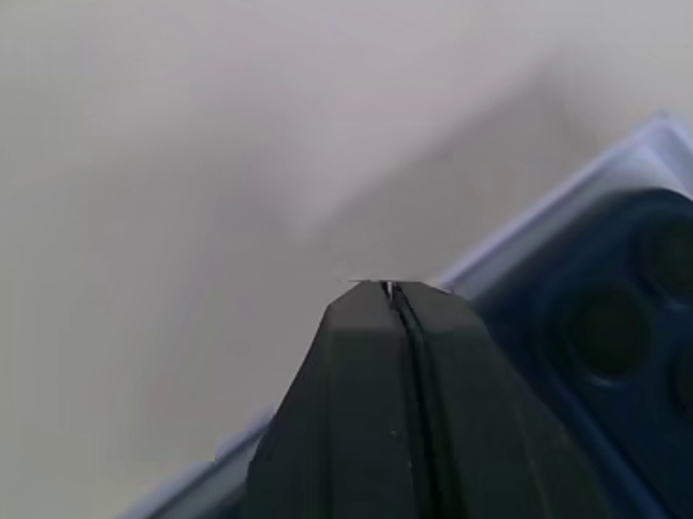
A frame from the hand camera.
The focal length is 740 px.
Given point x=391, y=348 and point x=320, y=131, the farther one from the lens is point x=320, y=131.
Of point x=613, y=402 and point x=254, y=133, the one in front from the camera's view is point x=613, y=402.
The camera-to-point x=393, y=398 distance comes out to 67 millimeters.
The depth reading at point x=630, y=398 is 106 millimeters.
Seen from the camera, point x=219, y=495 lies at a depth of 99 millimeters.
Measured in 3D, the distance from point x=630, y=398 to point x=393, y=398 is 54 millimeters.
